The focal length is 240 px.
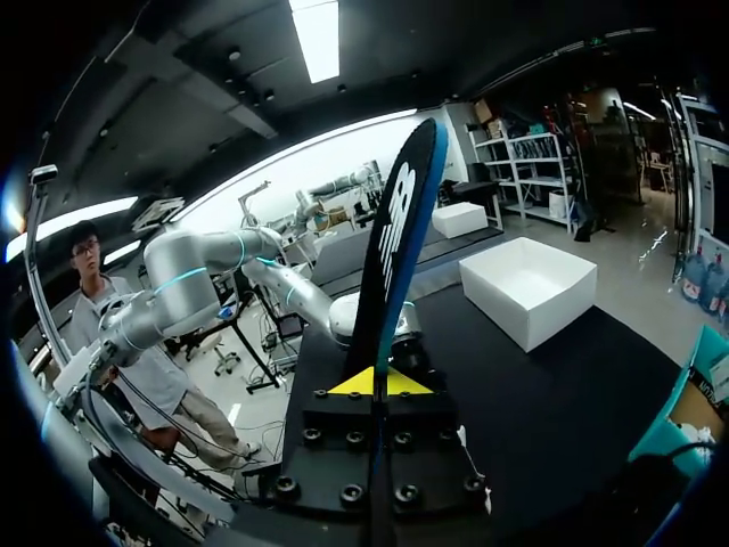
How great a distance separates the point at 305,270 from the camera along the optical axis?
271.3cm

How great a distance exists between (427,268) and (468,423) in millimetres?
986

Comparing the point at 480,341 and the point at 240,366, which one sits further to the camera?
the point at 240,366

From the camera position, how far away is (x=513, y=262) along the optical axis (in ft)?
2.66

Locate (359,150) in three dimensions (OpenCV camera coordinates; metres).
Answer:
(-0.435, -2.524, 4.175)

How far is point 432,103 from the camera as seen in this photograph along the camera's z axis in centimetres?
387.2

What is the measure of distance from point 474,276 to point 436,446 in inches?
27.67

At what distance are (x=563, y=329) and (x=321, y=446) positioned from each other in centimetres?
69.7

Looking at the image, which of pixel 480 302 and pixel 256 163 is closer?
pixel 480 302

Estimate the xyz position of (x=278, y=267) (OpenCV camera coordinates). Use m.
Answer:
(-0.316, -0.041, 0.686)

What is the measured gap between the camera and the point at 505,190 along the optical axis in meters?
4.26

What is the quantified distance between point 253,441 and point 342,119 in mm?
5033

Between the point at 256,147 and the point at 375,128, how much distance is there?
241.9cm

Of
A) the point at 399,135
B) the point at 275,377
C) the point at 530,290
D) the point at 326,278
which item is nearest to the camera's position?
the point at 530,290

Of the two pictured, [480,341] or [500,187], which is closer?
[480,341]

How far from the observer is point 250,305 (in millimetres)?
4093

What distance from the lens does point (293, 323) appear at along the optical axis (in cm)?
194.6

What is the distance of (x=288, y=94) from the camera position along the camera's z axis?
2922 mm

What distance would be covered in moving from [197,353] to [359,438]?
171.13 inches

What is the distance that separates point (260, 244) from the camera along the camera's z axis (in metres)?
0.62

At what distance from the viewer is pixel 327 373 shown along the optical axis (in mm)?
719

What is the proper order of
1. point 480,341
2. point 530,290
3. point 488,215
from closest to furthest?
point 480,341, point 530,290, point 488,215

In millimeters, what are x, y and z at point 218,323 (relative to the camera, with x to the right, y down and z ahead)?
(-1299, 338, 1561)
